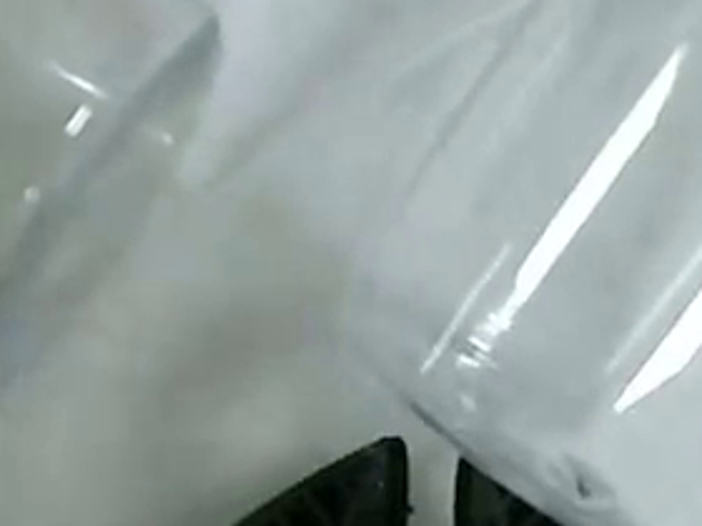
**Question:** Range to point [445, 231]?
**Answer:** 14 cm, roughly.

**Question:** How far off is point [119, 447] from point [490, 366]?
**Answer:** 4 cm or so.

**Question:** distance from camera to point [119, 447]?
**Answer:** The depth is 13 cm.

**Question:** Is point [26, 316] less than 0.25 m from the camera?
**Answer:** yes

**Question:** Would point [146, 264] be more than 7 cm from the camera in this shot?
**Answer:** yes

